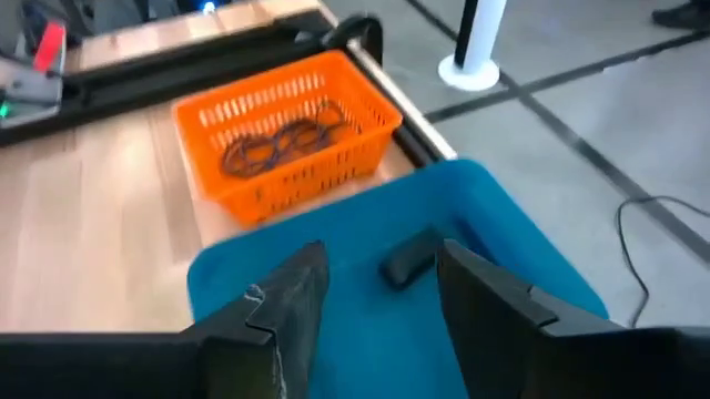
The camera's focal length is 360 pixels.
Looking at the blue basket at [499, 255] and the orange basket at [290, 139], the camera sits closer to the blue basket.
